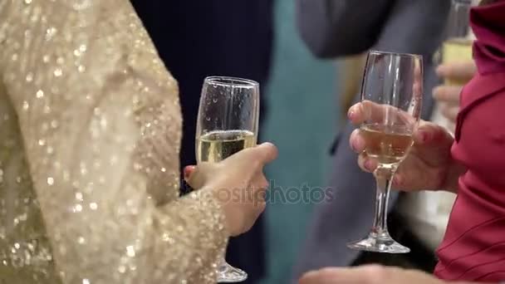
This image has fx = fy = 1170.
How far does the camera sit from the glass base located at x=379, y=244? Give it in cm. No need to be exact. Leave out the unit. 113
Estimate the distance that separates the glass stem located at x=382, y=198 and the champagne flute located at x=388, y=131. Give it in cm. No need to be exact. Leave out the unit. 7
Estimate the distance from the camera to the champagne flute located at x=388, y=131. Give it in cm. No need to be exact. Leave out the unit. 110
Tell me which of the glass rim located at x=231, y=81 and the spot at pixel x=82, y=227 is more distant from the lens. glass rim located at x=231, y=81
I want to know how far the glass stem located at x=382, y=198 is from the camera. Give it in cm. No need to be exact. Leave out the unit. 113
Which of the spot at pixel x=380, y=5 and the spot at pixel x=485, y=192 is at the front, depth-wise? spot at pixel x=485, y=192
